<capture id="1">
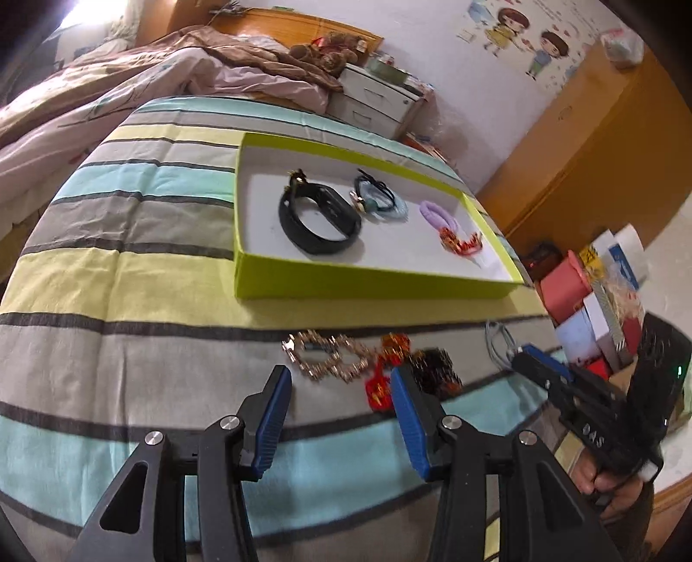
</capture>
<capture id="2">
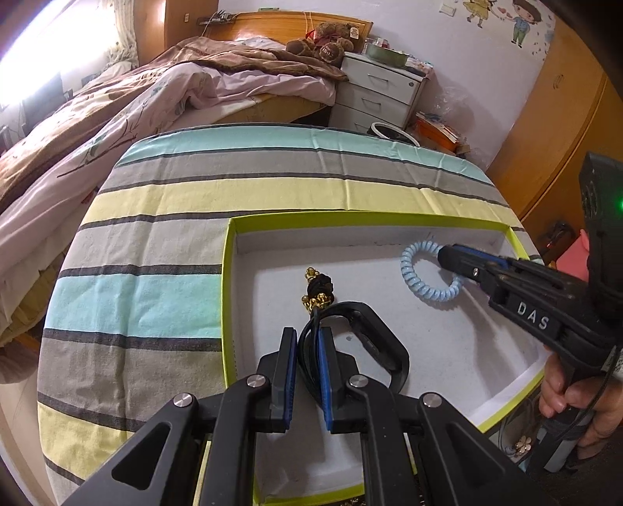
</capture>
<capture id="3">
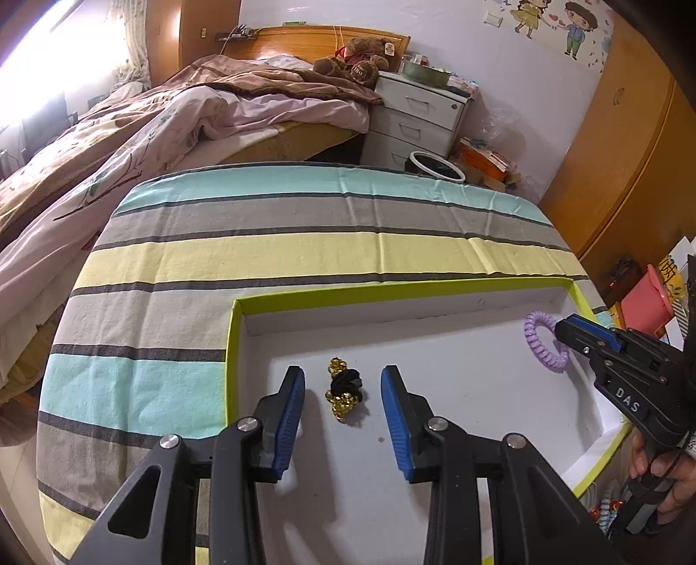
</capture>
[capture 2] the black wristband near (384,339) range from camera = 5 in
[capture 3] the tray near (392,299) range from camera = 6 in
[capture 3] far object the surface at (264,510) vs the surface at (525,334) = the surface at (525,334)
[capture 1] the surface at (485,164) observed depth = 54 in
